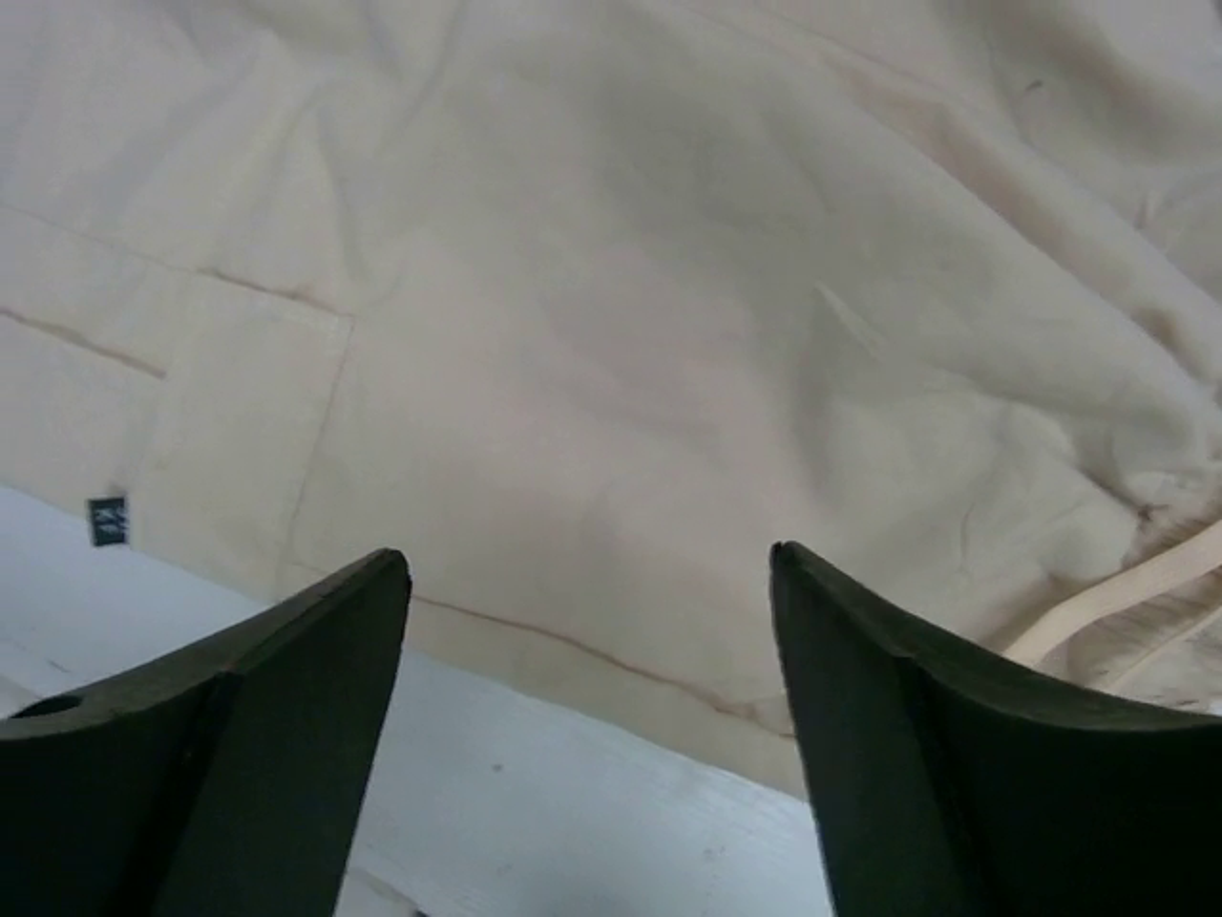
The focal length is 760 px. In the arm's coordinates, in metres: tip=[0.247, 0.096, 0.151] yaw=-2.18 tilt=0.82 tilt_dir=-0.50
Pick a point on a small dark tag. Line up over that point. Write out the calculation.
Small dark tag: at (107, 516)
Going straight down, the gripper lands at: (643, 497)
Gap right in the image ≈ -0.213 m
Gap up in the image ≈ -0.009 m
Image right, in the arm's axes = (cos(yaw), sin(yaw)) = (cos(-2.18), sin(-2.18)) = (-0.572, -0.820)
Image up, in the arm's axes = (-sin(yaw), cos(yaw)) = (0.820, -0.572)
Move = gap right * image right + gap up * image up = -0.213 * (-0.572, -0.820) + (-0.009) * (0.820, -0.572) = (0.114, 0.180) m
New position = tip + move = (0.247, 0.096) + (0.114, 0.180) = (0.361, 0.276) m
Distance to move = sqrt(0.114^2 + 0.180^2) = 0.213 m
Lined up before moving (within 0.02 m)? 0.213 >= 0.02, so no
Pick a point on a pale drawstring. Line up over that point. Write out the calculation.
Pale drawstring: at (1127, 593)
Going straight down, the gripper lands at: (643, 497)
Gap right in the image ≈ 0.150 m
Gap up in the image ≈ -0.026 m
Image right, in the arm's axes = (cos(yaw), sin(yaw)) = (cos(-2.18), sin(-2.18)) = (-0.572, -0.820)
Image up, in the arm's axes = (-sin(yaw), cos(yaw)) = (0.820, -0.572)
Move = gap right * image right + gap up * image up = 0.150 * (-0.572, -0.820) + (-0.026) * (0.820, -0.572) = (-0.107, -0.108) m
New position = tip + move = (0.247, 0.096) + (-0.107, -0.108) = (0.140, -0.012) m
Distance to move = sqrt((-0.107)^2 + (-0.108)^2) = 0.152 m
Lined up before moving (within 0.02 m)? 0.152 >= 0.02, so no
